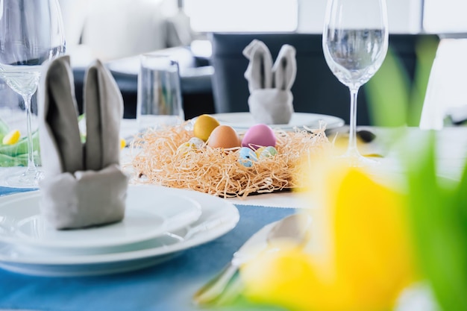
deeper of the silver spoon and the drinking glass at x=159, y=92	The drinking glass
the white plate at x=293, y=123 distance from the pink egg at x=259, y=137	0.27 m
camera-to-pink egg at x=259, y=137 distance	1.37 m
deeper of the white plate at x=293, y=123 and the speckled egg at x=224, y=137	The white plate
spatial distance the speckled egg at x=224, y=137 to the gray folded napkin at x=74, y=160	0.40 m
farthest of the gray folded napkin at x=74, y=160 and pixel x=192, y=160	Pixel x=192, y=160
